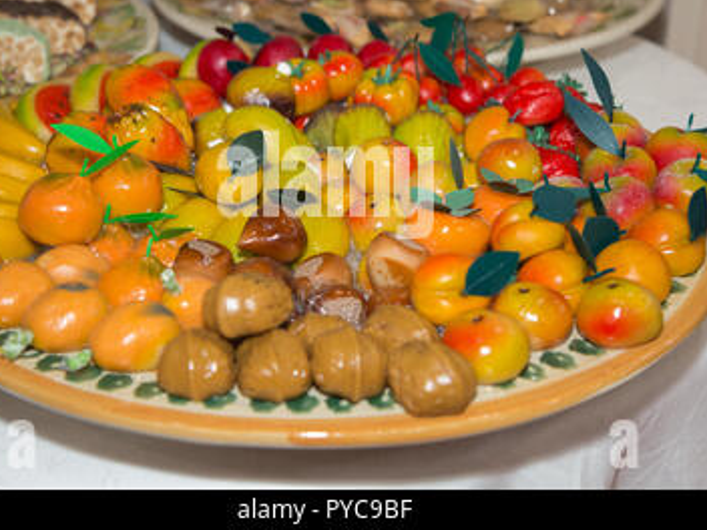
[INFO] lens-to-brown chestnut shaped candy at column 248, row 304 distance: 59.8 cm
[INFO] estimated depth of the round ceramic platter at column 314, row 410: 58.2 cm
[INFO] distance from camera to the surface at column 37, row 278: 63.5 cm
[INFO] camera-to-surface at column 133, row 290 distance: 63.1 cm
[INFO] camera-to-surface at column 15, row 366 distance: 60.6 cm
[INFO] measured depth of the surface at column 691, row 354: 67.6 cm
